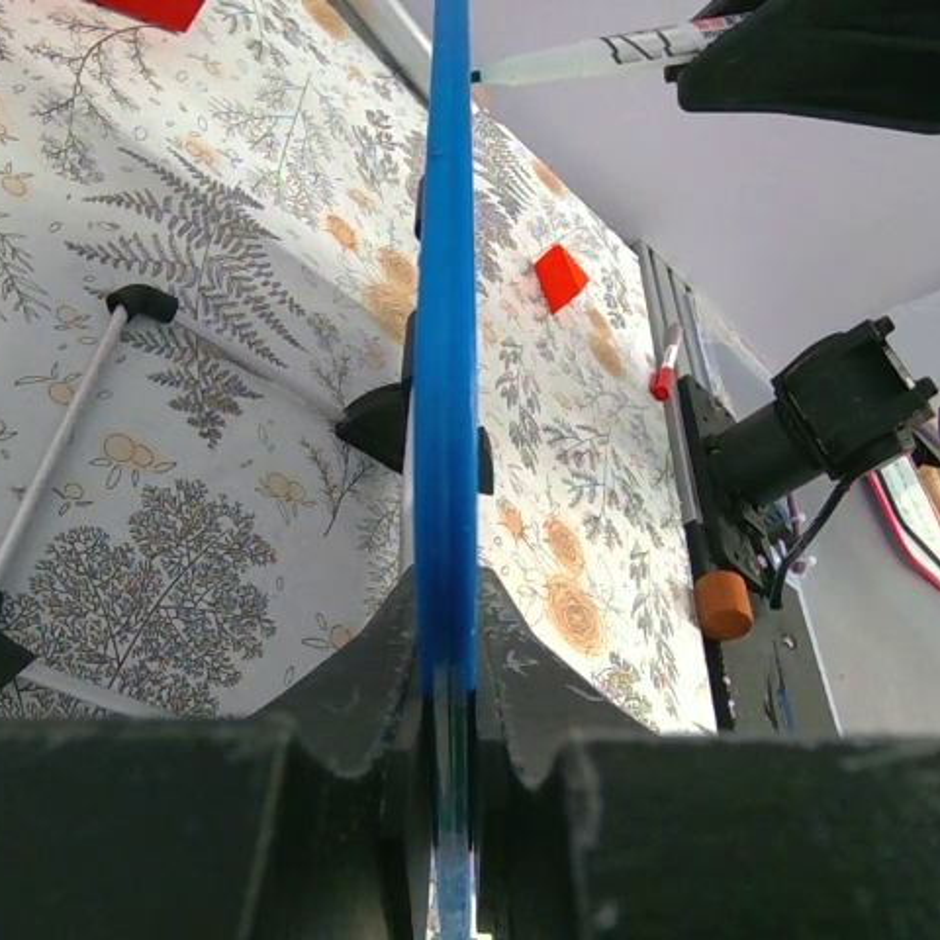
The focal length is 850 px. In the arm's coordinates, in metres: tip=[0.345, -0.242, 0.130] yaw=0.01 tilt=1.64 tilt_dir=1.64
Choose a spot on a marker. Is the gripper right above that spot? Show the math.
Marker: at (662, 47)
Going straight down, the gripper lands at: (146, 803)
Offset right in the image ≈ 0.021 m
Offset up in the image ≈ 0.163 m
Image right, in the arm's axes = (cos(yaw), sin(yaw)) = (cos(0.01), sin(0.01)) = (1.000, 0.010)
Image up, in the arm's axes = (-sin(yaw), cos(yaw)) = (-0.010, 1.000)
Move = offset right × image right + offset up × image up = 0.021 × (1.000, 0.010) + 0.163 × (-0.010, 1.000) = (0.019, 0.163) m
New position = tip + move = (0.345, -0.242) + (0.019, 0.163) = (0.364, -0.079) m
Distance to move = √(0.019² + 0.163²) = 0.164 m
Lined up (within 0.02 m)? 0.164 ≥ 0.02, so no
